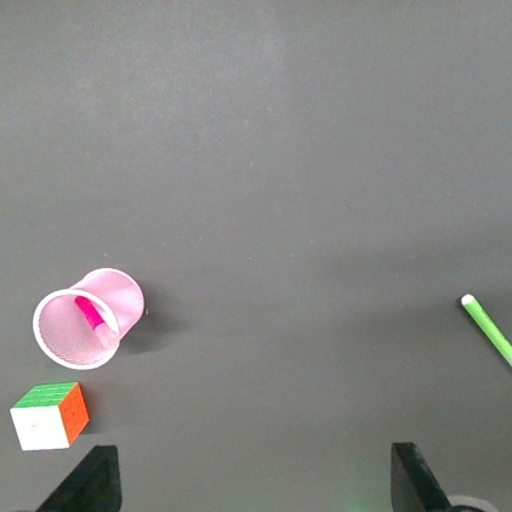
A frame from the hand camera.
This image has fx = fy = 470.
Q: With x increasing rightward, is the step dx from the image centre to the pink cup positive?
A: no
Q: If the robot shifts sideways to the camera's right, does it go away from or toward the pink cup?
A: away from
